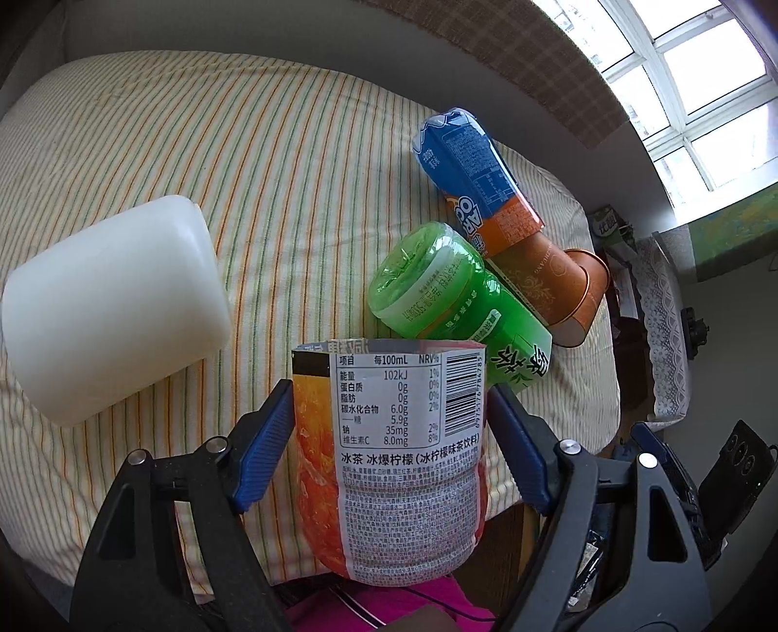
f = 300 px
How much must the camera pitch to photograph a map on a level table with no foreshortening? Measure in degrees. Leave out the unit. 32
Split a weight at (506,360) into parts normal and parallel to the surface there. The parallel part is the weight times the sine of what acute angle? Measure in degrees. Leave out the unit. 61
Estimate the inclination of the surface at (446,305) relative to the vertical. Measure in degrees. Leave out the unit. 50
